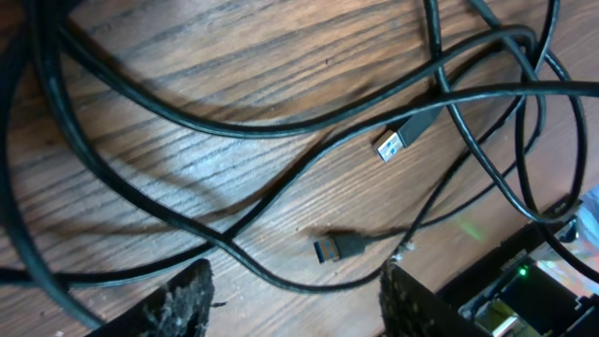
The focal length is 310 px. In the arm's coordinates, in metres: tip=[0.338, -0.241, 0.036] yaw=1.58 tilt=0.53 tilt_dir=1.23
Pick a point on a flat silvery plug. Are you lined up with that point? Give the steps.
Flat silvery plug: pixel (391, 145)
Where the gripper would land: (245, 191)
Gap right in the picture: about 0.074 m
Gap up in the picture: about 0.004 m
Picture right, in the arm's axes = (cos(yaw), sin(yaw)) = (cos(1.58), sin(1.58)) = (-0.009, 1.000)
Picture up, in the arm's axes = (-sin(yaw), cos(yaw)) = (-1.000, -0.009)
Move = gap right * picture right + gap up * picture up = 0.074 * (-0.009, 1.000) + 0.004 * (-1.000, -0.009) = (-0.005, 0.074) m
Target = tip + move = (0.338, -0.241) + (-0.005, 0.074) = (0.333, -0.167) m
Distance to move = sqrt((-0.005)^2 + 0.074^2) = 0.074 m
Lined up (within 0.02 m)? 0.074 >= 0.02, so no
